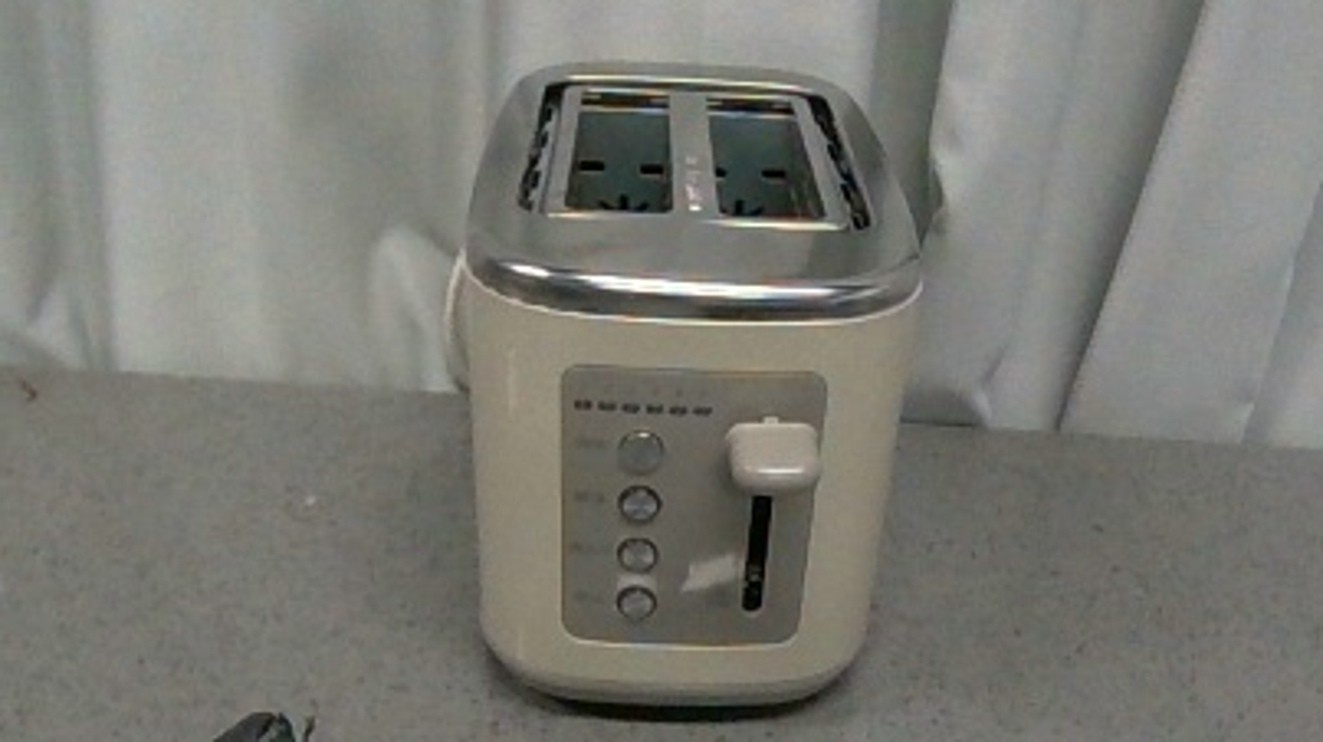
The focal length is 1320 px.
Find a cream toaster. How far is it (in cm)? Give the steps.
Location: (691, 264)
Edge pixels: (471, 385), (901, 385)
Size in the image = 901 - 471 = 430 px
True size ≈ 14.1 cm
Distance = focal length · true size / size in the image = 1320 · 14.1 / 430 = 43.3 cm
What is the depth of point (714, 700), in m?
0.490
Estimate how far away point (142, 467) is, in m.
0.638
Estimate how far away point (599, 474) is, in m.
0.429
